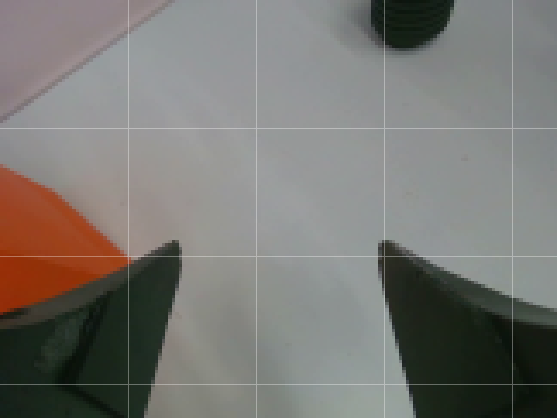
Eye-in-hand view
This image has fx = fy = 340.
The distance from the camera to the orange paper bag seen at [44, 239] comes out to 0.241 metres.
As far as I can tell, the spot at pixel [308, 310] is 0.321 metres from the camera.
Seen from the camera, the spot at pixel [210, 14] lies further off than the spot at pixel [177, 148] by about 0.069 metres.
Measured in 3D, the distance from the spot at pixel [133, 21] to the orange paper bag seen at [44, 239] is 0.406 metres.
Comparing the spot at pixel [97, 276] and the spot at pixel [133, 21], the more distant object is the spot at pixel [133, 21].
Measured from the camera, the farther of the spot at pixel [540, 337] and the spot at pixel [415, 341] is the spot at pixel [415, 341].
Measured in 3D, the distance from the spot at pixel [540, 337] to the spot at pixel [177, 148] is 0.405 metres.
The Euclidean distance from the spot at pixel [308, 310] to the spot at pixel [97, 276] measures 0.183 metres.
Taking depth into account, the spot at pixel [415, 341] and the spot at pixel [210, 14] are 0.513 metres apart.
